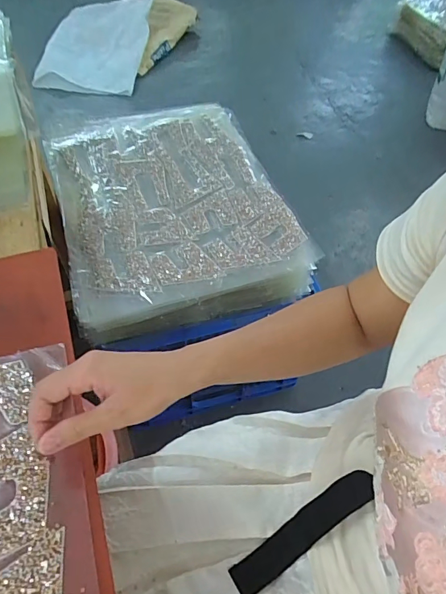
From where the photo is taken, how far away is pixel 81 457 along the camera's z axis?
14.81 inches

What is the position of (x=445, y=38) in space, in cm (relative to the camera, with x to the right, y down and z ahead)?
(116.3, -135.5, 216.6)

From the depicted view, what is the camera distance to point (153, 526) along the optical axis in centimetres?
43.4

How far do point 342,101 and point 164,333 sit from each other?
178.5 centimetres

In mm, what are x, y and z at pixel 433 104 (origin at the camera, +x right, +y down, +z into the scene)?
(957, -873, 1878)

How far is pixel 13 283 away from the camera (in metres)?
0.487

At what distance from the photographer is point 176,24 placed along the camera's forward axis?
75.62 inches

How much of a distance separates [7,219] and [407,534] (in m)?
0.559

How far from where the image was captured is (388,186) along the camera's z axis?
6.044 feet

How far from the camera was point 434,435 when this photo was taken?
247mm

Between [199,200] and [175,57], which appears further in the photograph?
[175,57]

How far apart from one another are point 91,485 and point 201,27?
2272mm

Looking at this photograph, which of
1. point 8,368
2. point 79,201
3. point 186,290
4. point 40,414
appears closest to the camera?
point 40,414

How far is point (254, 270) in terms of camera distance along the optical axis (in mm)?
728

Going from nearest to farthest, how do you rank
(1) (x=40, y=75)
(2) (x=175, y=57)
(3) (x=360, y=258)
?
(3) (x=360, y=258) → (1) (x=40, y=75) → (2) (x=175, y=57)

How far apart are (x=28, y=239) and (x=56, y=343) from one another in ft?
0.559

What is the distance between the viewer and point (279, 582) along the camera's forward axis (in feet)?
1.342

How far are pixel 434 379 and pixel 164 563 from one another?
34.6cm

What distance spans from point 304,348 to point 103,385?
0.656 feet

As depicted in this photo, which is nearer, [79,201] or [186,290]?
[186,290]

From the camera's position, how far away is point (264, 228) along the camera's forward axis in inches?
30.74

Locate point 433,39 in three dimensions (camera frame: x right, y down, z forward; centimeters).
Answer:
(111.7, -136.5, 219.3)
